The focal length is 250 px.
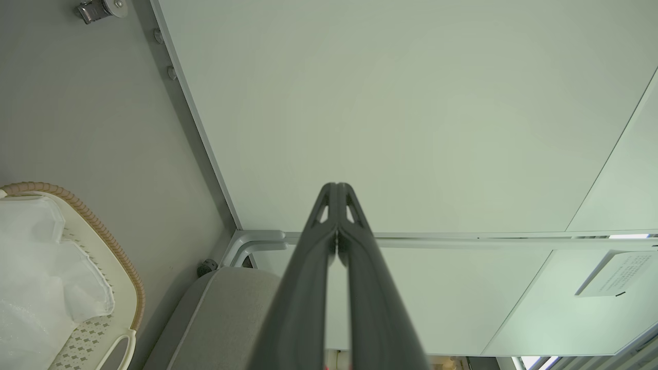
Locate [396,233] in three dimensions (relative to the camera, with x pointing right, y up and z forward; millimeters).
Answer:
(233, -197, 867)

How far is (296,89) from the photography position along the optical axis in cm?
61.1

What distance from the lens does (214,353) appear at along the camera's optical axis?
1.703ft

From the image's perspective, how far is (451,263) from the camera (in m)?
0.915

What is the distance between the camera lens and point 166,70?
656mm

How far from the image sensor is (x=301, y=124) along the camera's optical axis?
66.3 cm

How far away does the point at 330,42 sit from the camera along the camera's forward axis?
1.797ft

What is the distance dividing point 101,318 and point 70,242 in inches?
5.80

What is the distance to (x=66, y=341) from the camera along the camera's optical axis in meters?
0.359

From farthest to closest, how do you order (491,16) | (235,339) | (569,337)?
(569,337) > (235,339) > (491,16)

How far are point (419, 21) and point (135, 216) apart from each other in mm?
751

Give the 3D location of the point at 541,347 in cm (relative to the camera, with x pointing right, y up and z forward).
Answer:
(108.6, -88.2, 122.1)

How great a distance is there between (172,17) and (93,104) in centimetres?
24.9

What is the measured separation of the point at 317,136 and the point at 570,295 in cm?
119.6

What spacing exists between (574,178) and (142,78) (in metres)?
1.156

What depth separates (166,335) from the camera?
0.572 metres

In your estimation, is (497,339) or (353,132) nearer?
(353,132)

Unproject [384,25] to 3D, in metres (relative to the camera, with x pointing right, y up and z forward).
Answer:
(0.115, 0.315, 0.520)

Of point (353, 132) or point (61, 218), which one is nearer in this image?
point (61, 218)

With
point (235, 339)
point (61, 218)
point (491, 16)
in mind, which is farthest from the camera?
point (235, 339)

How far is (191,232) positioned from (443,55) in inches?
32.39

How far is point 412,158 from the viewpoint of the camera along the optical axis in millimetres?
693
